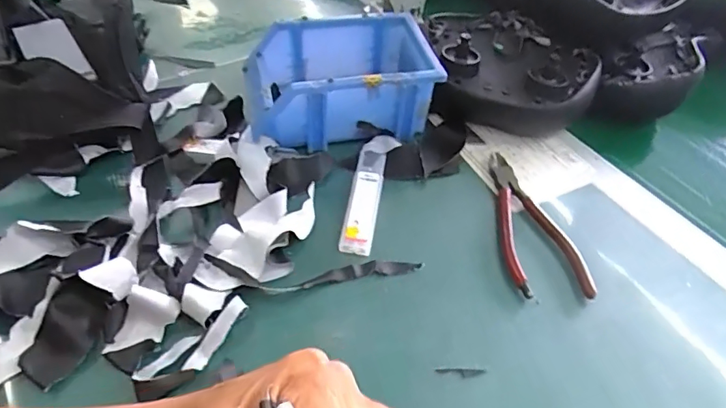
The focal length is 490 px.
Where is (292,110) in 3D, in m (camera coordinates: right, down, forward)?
(-0.063, -0.084, 0.441)

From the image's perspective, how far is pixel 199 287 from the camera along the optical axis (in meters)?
0.35

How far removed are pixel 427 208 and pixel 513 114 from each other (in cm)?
14.5

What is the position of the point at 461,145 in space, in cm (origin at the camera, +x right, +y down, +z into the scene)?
(9.9, -5.9, 49.3)

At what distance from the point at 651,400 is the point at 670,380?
2.4 centimetres

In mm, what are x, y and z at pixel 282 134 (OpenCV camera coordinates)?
(-76, -65, 461)

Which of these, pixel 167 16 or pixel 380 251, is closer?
pixel 380 251

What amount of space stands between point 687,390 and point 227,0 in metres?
0.73

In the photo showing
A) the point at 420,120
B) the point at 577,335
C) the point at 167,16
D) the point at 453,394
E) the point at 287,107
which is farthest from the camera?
the point at 167,16

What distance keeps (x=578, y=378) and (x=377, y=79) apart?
0.29 metres

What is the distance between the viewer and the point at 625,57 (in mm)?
547

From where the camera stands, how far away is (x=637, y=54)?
54.7cm

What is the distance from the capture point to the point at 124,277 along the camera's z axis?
35.5cm

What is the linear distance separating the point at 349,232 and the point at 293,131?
0.404 ft

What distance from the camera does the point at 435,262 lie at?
0.40 m

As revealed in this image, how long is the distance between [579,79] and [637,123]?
0.13 meters

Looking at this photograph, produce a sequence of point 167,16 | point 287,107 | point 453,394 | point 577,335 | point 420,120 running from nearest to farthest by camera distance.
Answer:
point 453,394 < point 577,335 < point 287,107 < point 420,120 < point 167,16

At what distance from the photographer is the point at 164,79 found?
21.37 inches

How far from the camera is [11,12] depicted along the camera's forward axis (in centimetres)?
52.7

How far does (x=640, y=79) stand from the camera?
530 millimetres

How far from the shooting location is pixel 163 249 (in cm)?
38.0

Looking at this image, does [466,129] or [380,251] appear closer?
[380,251]

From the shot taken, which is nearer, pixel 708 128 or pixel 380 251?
pixel 380 251
